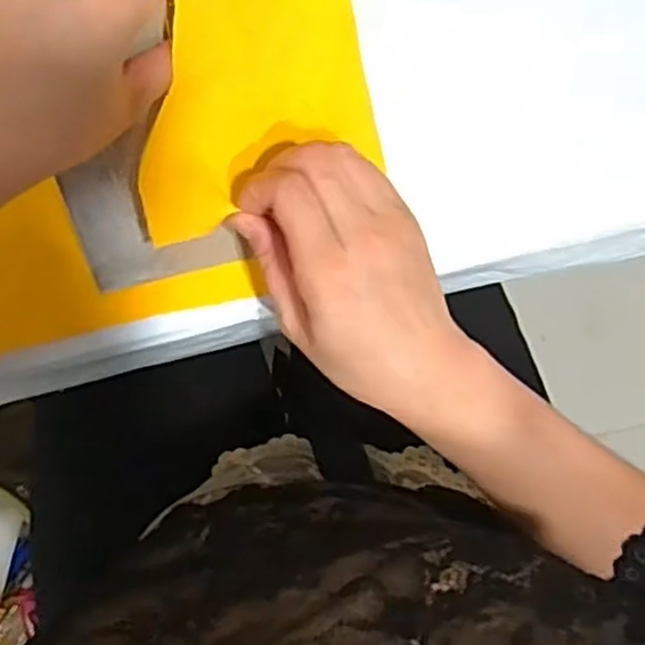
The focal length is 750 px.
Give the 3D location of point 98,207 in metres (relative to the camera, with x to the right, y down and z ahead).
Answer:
(-0.111, -0.059, 0.370)

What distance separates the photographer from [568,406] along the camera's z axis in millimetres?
1165

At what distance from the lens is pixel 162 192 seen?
13.63 inches

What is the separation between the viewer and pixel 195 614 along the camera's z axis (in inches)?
11.54

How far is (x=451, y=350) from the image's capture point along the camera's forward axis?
0.357 meters

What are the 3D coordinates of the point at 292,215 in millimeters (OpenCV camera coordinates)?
(-13, -48, 324)

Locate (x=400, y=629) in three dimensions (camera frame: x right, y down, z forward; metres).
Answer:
(0.028, 0.107, 0.274)

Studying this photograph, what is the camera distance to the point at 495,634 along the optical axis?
0.877 ft

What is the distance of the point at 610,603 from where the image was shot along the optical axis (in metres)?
0.280

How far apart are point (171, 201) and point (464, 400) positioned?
0.167 m

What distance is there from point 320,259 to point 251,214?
5.0cm

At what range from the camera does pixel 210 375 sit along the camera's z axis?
0.579 m

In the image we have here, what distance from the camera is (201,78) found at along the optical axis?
0.328m

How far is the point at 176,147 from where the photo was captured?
0.338 metres
